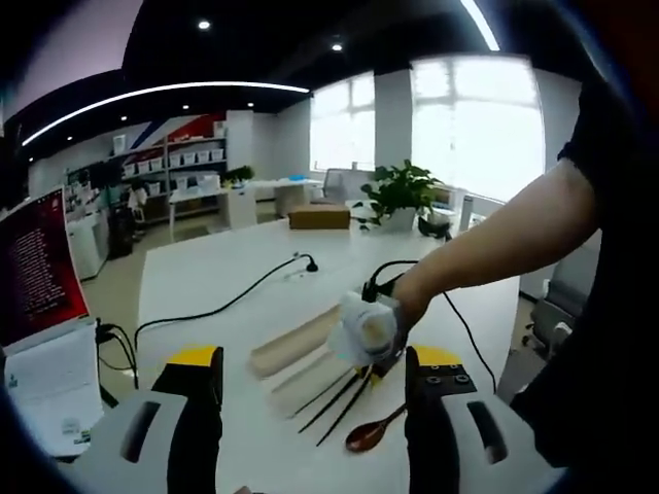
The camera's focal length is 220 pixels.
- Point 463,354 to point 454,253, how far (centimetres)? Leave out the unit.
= 29.4
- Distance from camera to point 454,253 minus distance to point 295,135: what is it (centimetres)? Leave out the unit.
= -433.4
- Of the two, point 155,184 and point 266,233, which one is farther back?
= point 155,184
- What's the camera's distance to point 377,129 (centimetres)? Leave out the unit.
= 272.2
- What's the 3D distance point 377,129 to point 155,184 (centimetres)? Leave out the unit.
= 483.9
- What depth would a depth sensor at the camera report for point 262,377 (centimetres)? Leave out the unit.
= 31.6
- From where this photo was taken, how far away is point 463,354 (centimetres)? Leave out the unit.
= 33.7
